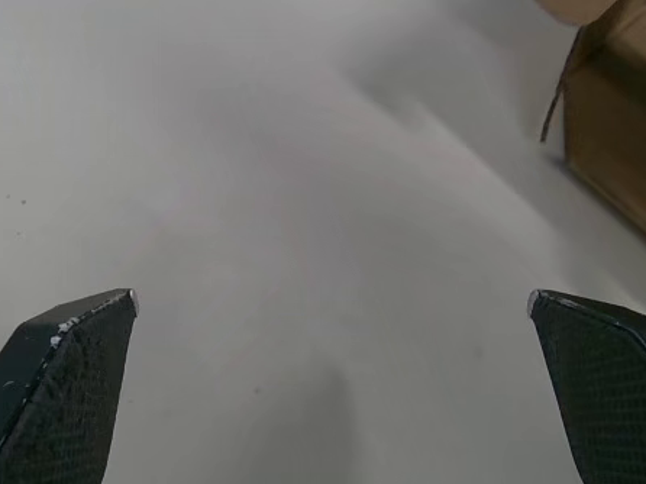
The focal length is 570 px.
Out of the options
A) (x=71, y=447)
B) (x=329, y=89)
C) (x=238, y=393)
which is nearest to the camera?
(x=71, y=447)

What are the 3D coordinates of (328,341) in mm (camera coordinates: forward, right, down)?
(136, 1, 24)

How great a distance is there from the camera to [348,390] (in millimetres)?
131

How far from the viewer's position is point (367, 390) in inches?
5.16

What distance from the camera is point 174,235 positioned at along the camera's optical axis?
0.14 m

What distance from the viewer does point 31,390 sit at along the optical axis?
2.36 inches

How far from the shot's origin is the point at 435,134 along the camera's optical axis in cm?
17.7

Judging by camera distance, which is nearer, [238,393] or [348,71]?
[238,393]

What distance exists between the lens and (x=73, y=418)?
0.07m

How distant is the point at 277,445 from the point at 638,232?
0.411ft

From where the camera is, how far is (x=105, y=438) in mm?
81

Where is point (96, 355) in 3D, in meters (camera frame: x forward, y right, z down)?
(0.078, -0.032, 0.016)

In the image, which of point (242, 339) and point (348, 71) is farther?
point (348, 71)

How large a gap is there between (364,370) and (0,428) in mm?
90

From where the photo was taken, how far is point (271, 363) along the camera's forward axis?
13.1 centimetres

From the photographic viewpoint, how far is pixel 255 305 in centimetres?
13.8

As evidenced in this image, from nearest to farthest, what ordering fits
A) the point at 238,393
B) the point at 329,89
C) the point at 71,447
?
1. the point at 71,447
2. the point at 238,393
3. the point at 329,89

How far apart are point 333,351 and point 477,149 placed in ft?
0.27

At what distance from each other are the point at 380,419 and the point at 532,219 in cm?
7.7

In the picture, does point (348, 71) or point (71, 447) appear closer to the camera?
point (71, 447)

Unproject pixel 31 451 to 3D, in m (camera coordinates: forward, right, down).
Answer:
(0.059, -0.032, 0.023)

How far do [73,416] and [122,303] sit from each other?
23 millimetres
